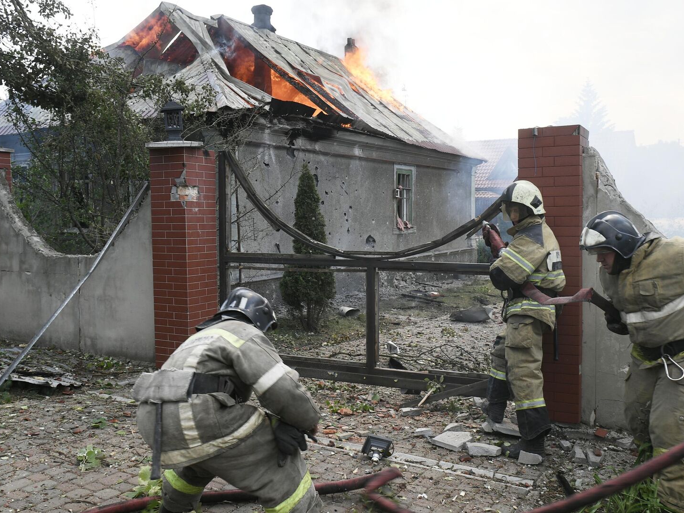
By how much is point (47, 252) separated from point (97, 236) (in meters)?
0.78

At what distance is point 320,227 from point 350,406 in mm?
5502

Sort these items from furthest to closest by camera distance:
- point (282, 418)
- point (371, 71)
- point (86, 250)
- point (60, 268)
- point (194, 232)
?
point (371, 71)
point (86, 250)
point (60, 268)
point (194, 232)
point (282, 418)

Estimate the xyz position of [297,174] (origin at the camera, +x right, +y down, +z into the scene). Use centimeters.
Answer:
(-91, -170, 1250)

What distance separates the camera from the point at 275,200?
11.9m

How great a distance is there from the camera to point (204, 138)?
10231 mm

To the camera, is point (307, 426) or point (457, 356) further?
point (457, 356)

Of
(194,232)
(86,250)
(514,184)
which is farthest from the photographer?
(86,250)

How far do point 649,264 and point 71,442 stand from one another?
431 cm

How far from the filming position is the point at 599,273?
4092 mm

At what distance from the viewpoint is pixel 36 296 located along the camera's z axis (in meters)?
7.83

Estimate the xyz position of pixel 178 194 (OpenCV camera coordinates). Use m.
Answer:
(-1.64, -0.63, 6.18)

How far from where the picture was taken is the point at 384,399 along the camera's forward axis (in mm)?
5899

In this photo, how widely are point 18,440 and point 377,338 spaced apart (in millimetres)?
3108

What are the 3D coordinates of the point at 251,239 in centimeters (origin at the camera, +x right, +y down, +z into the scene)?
(-155, -29, 1045)

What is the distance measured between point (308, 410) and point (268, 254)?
358 cm

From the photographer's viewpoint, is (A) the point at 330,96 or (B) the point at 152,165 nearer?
(B) the point at 152,165

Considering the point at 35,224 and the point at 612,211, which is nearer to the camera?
the point at 612,211

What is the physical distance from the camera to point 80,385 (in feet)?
20.5

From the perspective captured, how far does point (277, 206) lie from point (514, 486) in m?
8.85

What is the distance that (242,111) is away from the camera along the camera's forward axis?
9927mm

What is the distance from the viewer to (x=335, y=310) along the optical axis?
12.1 metres

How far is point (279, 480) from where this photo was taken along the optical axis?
2.82 m
